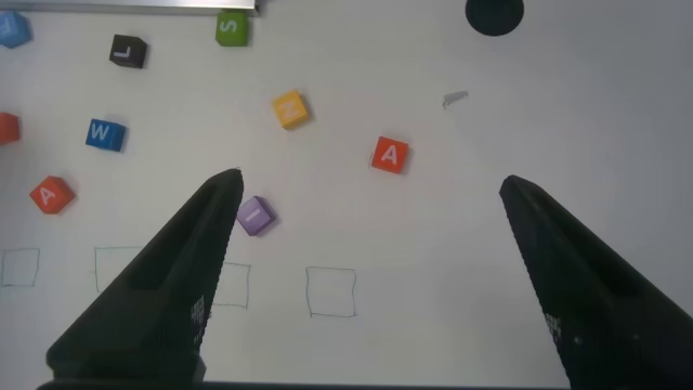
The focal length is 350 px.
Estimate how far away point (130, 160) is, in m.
0.384
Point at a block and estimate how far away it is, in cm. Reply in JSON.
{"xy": [51, 195], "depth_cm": 37.1}
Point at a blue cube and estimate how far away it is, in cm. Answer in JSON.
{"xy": [106, 131], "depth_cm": 37.2}
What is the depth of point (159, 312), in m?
0.073
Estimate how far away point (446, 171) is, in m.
0.356
